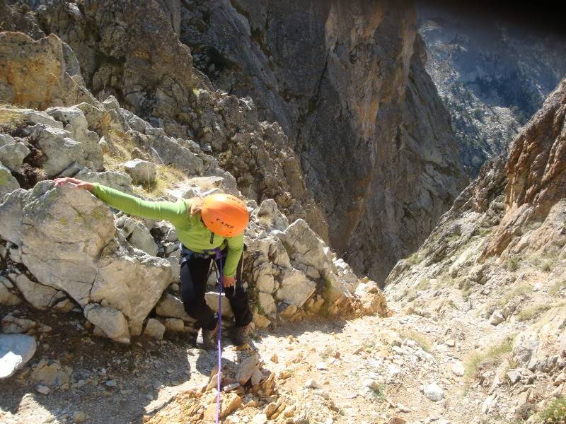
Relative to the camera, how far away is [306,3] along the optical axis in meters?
34.1

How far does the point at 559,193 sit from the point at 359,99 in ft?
96.0

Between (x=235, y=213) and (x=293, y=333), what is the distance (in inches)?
118

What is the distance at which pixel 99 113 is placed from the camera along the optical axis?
8383mm

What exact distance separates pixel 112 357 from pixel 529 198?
11.2 m

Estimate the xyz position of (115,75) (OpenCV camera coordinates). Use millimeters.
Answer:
(-6846, -5573, 17969)

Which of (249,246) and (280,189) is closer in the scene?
(249,246)

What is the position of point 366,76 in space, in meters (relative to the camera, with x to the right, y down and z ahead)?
(7.65, -12.36, 40.06)

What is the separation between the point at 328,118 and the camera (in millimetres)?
34906

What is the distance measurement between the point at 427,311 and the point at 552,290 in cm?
255

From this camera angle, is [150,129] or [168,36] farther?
[168,36]

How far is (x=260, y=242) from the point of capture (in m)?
7.18

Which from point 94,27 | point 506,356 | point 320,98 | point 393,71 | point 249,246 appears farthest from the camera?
point 393,71

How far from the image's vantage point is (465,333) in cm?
752

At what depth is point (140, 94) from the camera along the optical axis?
17.8m

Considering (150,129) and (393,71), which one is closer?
(150,129)

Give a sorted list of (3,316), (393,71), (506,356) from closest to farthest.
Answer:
1. (3,316)
2. (506,356)
3. (393,71)

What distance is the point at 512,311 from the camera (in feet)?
27.2

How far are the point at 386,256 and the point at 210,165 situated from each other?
1271 inches

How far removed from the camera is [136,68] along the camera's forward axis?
58.8 feet

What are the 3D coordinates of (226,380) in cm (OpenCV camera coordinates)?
(-61, 183, 476)

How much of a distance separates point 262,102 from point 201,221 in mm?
24451

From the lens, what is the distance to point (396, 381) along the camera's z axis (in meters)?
5.42
